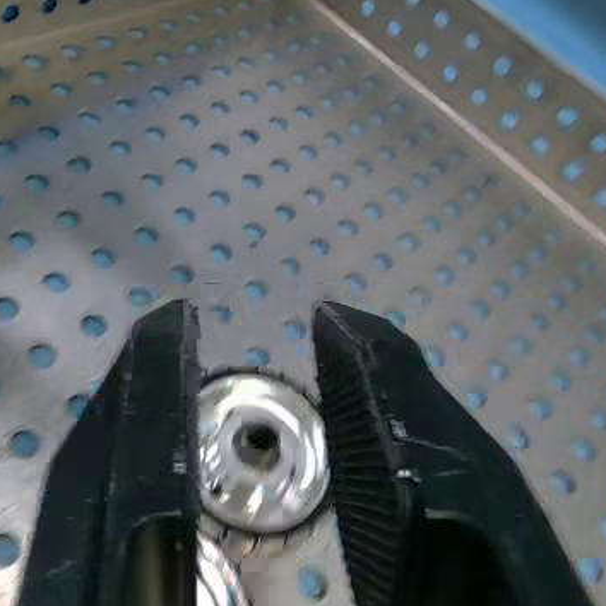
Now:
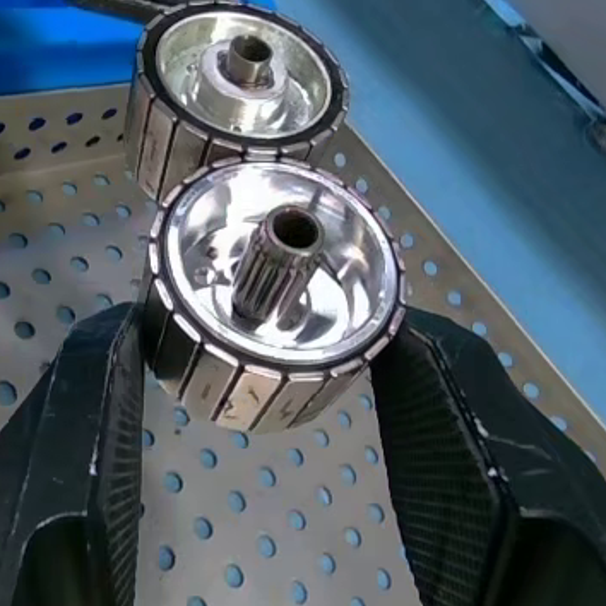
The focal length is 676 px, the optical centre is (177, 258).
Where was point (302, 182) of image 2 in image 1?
moved
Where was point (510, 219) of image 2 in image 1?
[584, 32]
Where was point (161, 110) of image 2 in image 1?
moved
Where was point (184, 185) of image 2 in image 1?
moved
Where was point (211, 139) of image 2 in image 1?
moved
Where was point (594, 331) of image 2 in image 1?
out of view
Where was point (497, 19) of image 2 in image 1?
out of view
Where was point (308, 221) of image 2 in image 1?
on the gripper
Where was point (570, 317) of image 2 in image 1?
out of view
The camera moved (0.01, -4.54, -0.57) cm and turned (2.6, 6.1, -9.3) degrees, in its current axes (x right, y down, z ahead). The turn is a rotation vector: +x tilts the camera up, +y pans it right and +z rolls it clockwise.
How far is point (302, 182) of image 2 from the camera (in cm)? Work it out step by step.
Same point in image 1: it moved, so can't triangulate
Estimated depth ≈ 9.7 cm
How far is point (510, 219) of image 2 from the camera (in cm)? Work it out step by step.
Same point in image 1: (584, 32)
Lens distortion: too large to triangulate
Estimated depth ≈ 36.4 cm
